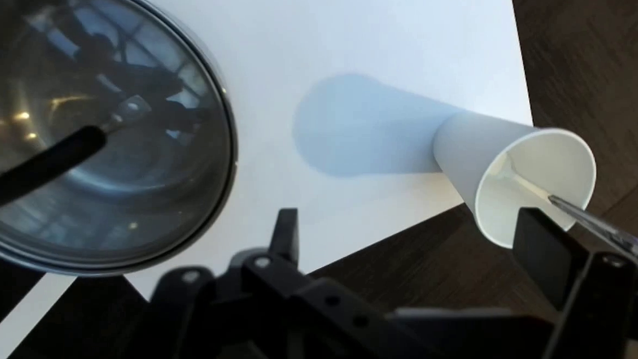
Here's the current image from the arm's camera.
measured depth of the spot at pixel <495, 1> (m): 0.33
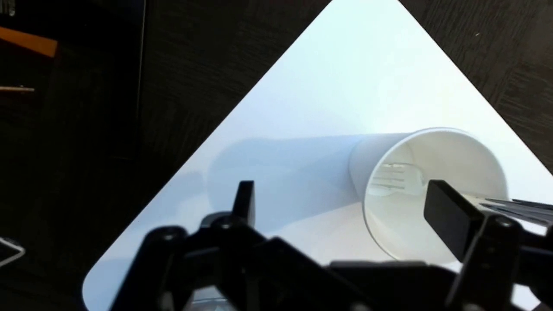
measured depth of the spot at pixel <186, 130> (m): 1.00
